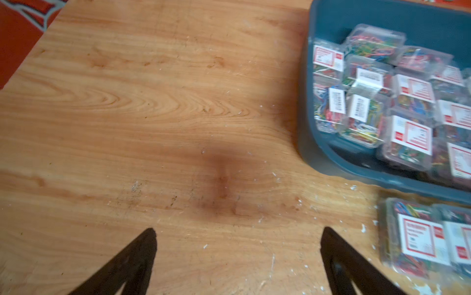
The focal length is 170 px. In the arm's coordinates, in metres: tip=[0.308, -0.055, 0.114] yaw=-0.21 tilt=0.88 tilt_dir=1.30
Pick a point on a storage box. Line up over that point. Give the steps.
Storage box: pixel (306, 143)
Where the gripper would land: (232, 227)
Offset right in the image ≈ 0.077 m
Offset up in the image ≈ 0.078 m
Image right, in the arm's axes = (cos(yaw), sin(yaw)) = (cos(-0.21), sin(-0.21)) = (0.978, -0.208)
Image up, in the arm's axes = (-sin(yaw), cos(yaw)) = (0.208, 0.978)
Move = offset right × image right + offset up × image up = 0.077 × (0.978, -0.208) + 0.078 × (0.208, 0.978) = (0.092, 0.060) m
New position = tip + move = (0.308, -0.055) + (0.092, 0.060) = (0.400, 0.005) m
Distance to move = √(0.092² + 0.060²) = 0.110 m
Lined up before the move (within 0.02 m)? 0.110 ≥ 0.02, so no
